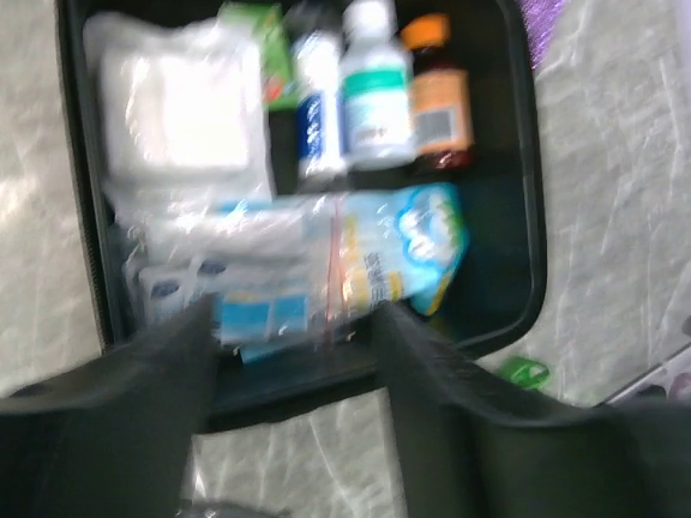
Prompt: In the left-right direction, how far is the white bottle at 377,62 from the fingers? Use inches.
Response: About 1.6 in right, I think.

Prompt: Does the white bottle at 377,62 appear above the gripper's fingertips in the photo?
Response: Yes.

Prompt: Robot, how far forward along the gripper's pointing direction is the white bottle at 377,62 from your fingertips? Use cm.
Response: I'd say 18.4 cm.

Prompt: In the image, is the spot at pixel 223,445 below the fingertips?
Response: Yes.

